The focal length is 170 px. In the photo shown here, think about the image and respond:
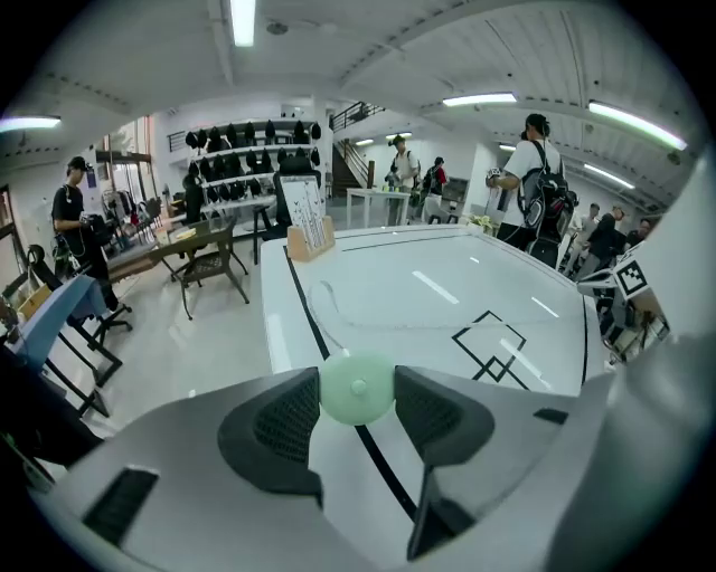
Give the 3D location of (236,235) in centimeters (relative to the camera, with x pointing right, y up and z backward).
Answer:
(-198.8, 84.0, -242.9)

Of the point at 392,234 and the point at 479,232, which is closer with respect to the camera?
the point at 392,234

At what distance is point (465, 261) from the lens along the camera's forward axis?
1.107 ft

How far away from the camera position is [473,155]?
3.204 metres

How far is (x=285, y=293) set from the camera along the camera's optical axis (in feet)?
0.721

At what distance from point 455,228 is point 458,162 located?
16.358 ft

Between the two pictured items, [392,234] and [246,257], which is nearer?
[392,234]

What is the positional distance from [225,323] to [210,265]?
21.13 inches

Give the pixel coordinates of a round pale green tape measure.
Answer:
[356, 387]

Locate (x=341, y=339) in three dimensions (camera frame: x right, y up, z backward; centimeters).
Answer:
(-1.4, -5.5, -16.8)

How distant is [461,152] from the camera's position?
339.8cm

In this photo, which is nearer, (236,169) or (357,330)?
(357,330)

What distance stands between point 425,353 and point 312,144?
10.503 feet

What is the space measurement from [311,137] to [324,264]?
10.026ft

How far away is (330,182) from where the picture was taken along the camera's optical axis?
14.633 ft

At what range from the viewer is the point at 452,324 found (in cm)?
18.9

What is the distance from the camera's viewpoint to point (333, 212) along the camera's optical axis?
3.958m

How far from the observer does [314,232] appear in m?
0.306
